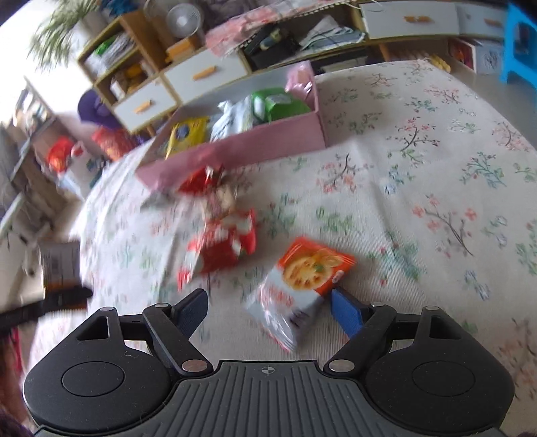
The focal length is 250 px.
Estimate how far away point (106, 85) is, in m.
0.968
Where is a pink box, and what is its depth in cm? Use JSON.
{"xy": [301, 134], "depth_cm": 23.8}
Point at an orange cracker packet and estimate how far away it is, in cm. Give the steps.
Pixel: (288, 299)
Opposite edges: (267, 330), (325, 246)
Size in the image = √((325 − 267)² + (330 − 246)²) = 102 px
True size ≈ 6.8 cm
Distance = focal length × true size ÷ size in the image = 250 × 6.8 ÷ 102 = 16.7 cm
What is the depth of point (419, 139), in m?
0.203
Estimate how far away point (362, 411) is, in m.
0.040
